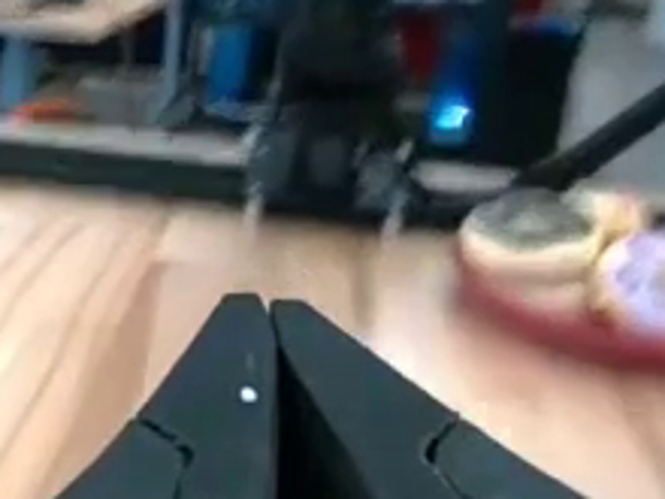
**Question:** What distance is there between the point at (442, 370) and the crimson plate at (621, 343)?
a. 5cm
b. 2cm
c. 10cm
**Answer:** c.

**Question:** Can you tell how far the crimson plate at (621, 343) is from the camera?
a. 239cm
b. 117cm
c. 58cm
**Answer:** c.

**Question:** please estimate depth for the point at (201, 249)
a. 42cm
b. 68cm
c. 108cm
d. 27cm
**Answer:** b.

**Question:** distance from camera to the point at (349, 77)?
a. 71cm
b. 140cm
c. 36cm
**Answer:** a.

